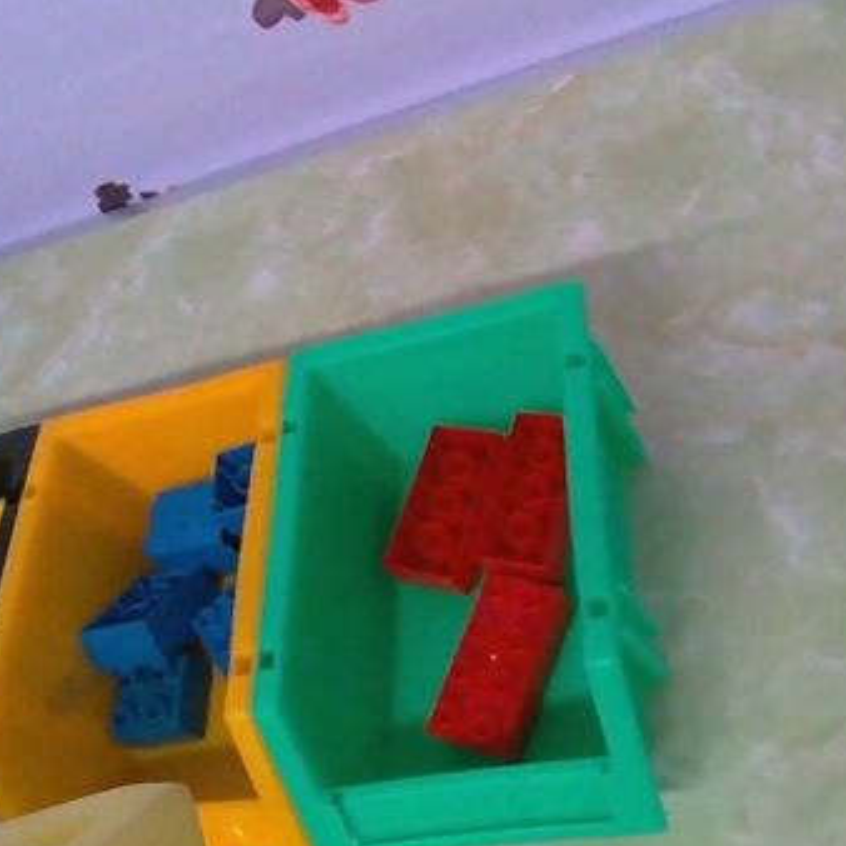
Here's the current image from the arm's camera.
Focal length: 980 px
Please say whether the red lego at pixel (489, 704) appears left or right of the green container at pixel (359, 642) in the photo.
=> Right
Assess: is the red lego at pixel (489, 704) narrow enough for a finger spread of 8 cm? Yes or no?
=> Yes
